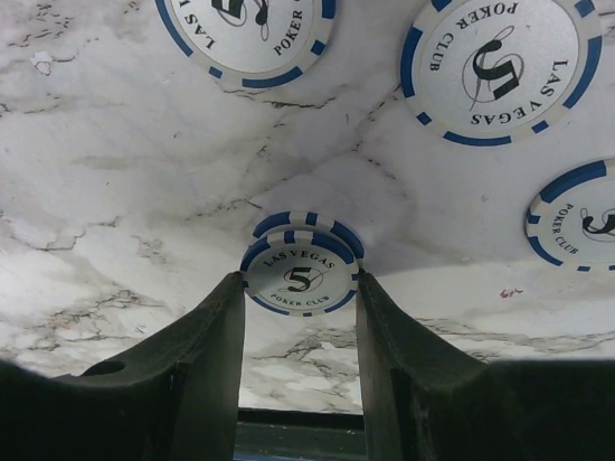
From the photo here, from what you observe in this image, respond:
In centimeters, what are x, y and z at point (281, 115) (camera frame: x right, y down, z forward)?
(-0.7, -3.0, 11.5)

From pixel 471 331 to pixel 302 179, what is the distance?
0.093 metres

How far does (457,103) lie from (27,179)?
14.4 cm

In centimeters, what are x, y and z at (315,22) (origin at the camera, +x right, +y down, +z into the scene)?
(0.2, -4.5, 9.5)

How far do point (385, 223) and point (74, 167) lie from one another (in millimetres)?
103

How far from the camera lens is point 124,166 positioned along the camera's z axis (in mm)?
140

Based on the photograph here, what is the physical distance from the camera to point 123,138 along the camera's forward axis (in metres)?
0.132

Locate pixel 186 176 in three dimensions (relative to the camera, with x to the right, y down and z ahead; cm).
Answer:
(-3.8, -1.7, 13.8)

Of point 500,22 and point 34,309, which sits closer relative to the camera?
point 500,22

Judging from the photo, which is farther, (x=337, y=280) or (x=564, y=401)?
(x=337, y=280)

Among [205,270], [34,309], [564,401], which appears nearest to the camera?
[564,401]

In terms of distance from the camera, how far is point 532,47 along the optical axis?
0.089m

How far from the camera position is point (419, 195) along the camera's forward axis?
125 millimetres

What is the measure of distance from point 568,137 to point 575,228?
3.2cm

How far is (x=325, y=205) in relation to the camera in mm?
135

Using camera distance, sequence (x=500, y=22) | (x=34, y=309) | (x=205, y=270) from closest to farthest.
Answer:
1. (x=500, y=22)
2. (x=205, y=270)
3. (x=34, y=309)

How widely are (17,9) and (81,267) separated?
11.1cm

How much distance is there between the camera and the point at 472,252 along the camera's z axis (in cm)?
13.6

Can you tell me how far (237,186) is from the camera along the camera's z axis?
0.448ft

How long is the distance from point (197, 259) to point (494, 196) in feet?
0.354

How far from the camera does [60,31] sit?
0.110 meters

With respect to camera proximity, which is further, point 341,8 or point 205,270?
point 205,270

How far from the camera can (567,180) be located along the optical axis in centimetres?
11.1
